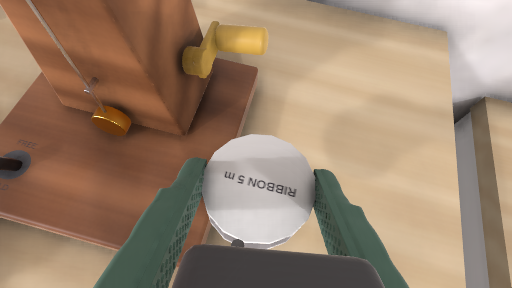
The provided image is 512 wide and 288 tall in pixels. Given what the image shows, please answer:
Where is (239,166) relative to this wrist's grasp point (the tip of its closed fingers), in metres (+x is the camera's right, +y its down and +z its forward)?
(-0.011, -0.007, -0.009)

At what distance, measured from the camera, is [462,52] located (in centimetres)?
35.4

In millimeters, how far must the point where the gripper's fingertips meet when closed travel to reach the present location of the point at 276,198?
21

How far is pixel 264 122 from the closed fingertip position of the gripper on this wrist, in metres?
0.103

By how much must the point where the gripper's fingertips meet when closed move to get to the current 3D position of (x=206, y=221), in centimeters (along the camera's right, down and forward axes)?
(-3.4, 3.2, 2.9)

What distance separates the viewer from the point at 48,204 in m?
0.194

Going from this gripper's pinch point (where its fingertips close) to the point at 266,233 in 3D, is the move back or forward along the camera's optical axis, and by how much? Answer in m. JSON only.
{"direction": "back", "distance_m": 0.025}

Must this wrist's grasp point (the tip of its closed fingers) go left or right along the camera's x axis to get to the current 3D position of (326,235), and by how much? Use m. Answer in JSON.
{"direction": "right", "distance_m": 0.028}

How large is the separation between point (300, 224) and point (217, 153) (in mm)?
57

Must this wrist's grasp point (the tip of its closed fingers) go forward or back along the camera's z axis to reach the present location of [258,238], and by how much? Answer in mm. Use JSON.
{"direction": "back", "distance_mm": 26}

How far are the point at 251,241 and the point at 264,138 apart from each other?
2.21 inches

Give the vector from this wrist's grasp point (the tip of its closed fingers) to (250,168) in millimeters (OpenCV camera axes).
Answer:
(-5, -6, -10)

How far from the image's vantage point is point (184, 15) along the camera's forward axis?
192mm

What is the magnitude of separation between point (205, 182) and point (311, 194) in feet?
0.180

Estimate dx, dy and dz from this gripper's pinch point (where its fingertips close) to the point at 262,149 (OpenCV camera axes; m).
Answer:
(0.002, -0.016, -0.004)

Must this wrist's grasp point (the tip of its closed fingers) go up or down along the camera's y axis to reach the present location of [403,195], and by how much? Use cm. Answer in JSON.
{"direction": "down", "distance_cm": 2.3}

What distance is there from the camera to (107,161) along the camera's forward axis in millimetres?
210

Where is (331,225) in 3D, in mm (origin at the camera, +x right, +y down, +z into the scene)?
(31, 33, 122)

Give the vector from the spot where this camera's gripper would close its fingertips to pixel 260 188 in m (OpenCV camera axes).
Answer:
(0.001, 0.004, -0.015)

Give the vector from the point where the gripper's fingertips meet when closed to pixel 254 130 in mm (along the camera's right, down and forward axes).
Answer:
(-3, -30, 91)
